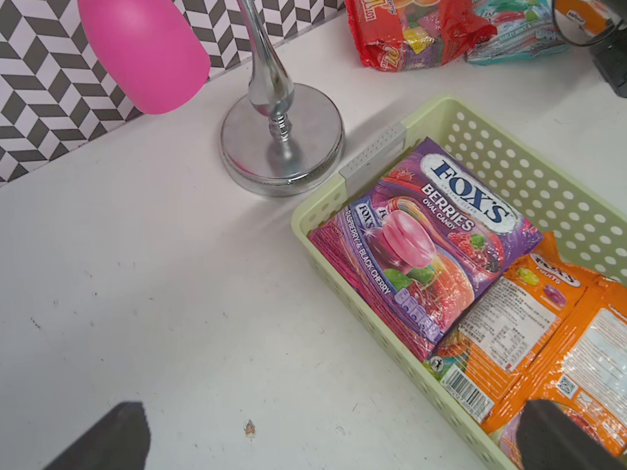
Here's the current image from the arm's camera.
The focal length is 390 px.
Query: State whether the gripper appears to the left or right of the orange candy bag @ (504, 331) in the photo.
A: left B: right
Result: A
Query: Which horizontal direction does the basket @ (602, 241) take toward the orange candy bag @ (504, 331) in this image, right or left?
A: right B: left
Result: B
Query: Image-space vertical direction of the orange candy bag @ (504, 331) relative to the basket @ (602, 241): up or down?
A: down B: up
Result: A
